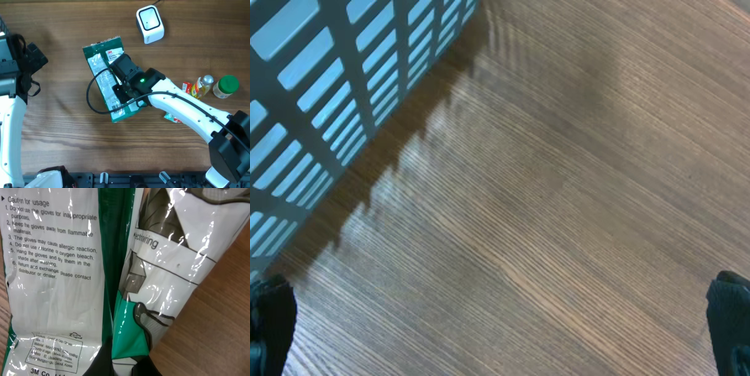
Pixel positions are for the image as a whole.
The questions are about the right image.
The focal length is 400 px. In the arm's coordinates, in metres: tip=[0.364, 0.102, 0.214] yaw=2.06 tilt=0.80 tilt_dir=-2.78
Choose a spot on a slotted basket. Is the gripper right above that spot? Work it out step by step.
Slotted basket: at (293, 78)
Spot straight below the gripper: (465, 293)
Error right in the picture ≈ -0.075 m
Error up in the picture ≈ 0.075 m
Picture right, in the arm's axes = (cos(yaw), sin(yaw)) = (cos(2.06), sin(2.06)) = (-0.470, 0.883)
Picture up, in the arm's axes = (-sin(yaw), cos(yaw)) = (-0.883, -0.470)
Move = error right × picture right + error up × picture up = -0.075 × (-0.470, 0.883) + 0.075 × (-0.883, -0.470) = (-0.031, -0.101) m
Goal = tip + move = (0.364, 0.102) + (-0.031, -0.101) = (0.333, 0.001) m
Length of the move = √((-0.031)² + (-0.101)²) = 0.106 m
Lined up (within 0.02 m)? 0.106 ≥ 0.02, so no
